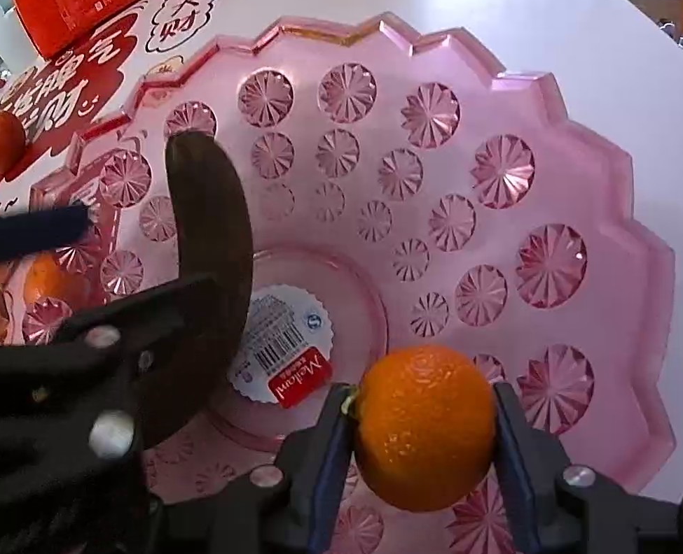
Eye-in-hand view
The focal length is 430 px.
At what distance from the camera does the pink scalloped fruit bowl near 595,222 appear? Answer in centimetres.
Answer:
Depth: 11.6 cm.
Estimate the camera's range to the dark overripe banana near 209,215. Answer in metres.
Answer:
The depth is 0.177 m.
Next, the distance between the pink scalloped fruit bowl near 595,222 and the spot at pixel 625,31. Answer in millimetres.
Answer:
Around 254 mm.
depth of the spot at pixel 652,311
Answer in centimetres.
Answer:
Around 9.1 cm.
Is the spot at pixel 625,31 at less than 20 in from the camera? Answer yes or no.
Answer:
Yes.
